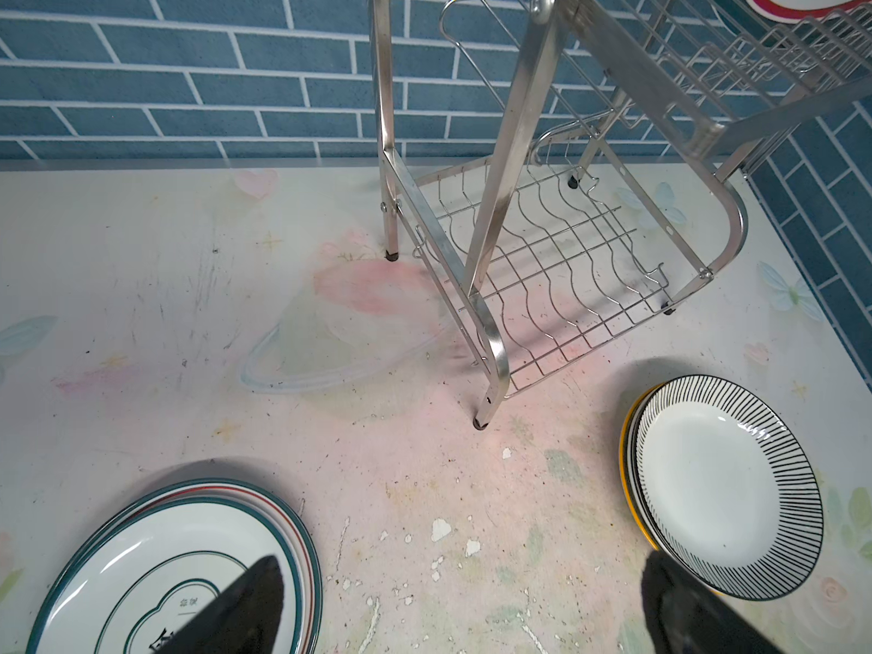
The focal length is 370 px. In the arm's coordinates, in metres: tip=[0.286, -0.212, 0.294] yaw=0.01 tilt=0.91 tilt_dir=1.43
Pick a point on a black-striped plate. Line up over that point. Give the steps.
Black-striped plate: pixel (719, 471)
Going straight down, the gripper lands at: (406, 537)
Offset right in the picture ≈ 0.334 m
Offset up in the picture ≈ 0.060 m
Picture right, in the arm's axes = (cos(yaw), sin(yaw)) = (cos(0.01), sin(0.01)) = (1.000, 0.010)
Picture up, in the arm's axes = (-sin(yaw), cos(yaw)) = (-0.010, 1.000)
Move = offset right × picture right + offset up × picture up = 0.334 × (1.000, 0.010) + 0.060 × (-0.010, 1.000) = (0.333, 0.063) m
Target = tip + move = (0.286, -0.212) + (0.333, 0.063) = (0.619, -0.149) m
Distance to move = √(0.333² + 0.063²) = 0.339 m
Lined up already (within 0.02 m)? 0.339 ≥ 0.02, so no
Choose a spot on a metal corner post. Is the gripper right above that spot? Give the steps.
Metal corner post: pixel (385, 87)
Going straight down, the gripper lands at: (406, 537)
Offset right in the picture ≈ -0.046 m
Offset up in the picture ≈ 0.298 m
Picture right, in the arm's axes = (cos(yaw), sin(yaw)) = (cos(0.01), sin(0.01)) = (1.000, 0.010)
Picture up, in the arm's axes = (-sin(yaw), cos(yaw)) = (-0.010, 1.000)
Move = offset right × picture right + offset up × picture up = -0.046 × (1.000, 0.010) + 0.298 × (-0.010, 1.000) = (-0.049, 0.298) m
Target = tip + move = (0.286, -0.212) + (-0.049, 0.298) = (0.237, 0.086) m
Distance to move = √((-0.049)² + 0.298²) = 0.302 m
Lined up (within 0.02 m)? 0.302 ≥ 0.02, so no
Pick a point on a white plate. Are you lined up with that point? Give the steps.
White plate: pixel (163, 564)
Going straight down, the gripper lands at: (406, 537)
Offset right in the picture ≈ -0.198 m
Offset up in the picture ≈ -0.017 m
Picture right, in the arm's axes = (cos(yaw), sin(yaw)) = (cos(0.01), sin(0.01)) = (1.000, 0.010)
Picture up, in the arm's axes = (-sin(yaw), cos(yaw)) = (-0.010, 1.000)
Move = offset right × picture right + offset up × picture up = -0.198 × (1.000, 0.010) + (-0.017) × (-0.010, 1.000) = (-0.198, -0.019) m
Target = tip + move = (0.286, -0.212) + (-0.198, -0.019) = (0.088, -0.231) m
Distance to move = √((-0.198)² + (-0.019)²) = 0.199 m
Lined up (within 0.02 m)? 0.199 ≥ 0.02, so no
